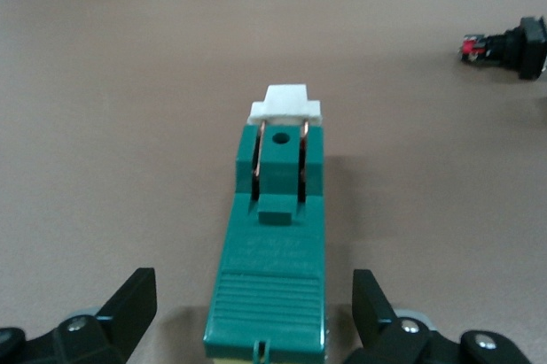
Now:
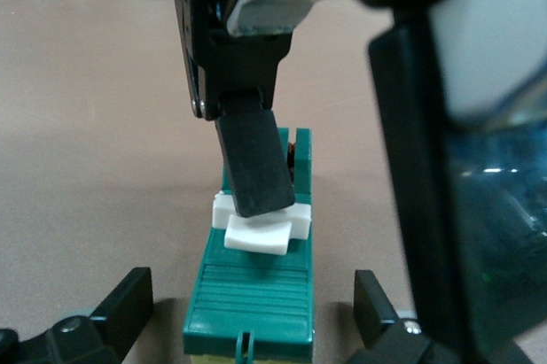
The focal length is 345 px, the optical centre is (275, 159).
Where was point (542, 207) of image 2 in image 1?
moved
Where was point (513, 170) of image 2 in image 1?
moved
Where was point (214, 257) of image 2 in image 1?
[231, 265]
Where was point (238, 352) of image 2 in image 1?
[254, 360]
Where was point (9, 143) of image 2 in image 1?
[30, 138]
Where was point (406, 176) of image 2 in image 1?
moved
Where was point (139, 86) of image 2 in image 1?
[150, 70]
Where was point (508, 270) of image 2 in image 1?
moved
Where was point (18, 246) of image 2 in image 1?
[48, 246]
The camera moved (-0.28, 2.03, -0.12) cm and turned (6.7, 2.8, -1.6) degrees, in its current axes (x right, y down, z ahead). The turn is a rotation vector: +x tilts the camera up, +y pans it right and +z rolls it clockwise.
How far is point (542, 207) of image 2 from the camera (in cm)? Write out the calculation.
In image 1: it moved, so can't triangulate
Depth by eye ≈ 6.2 cm
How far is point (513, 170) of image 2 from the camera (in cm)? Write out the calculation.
In image 1: it moved, so can't triangulate
Depth by eye ≈ 6.0 cm
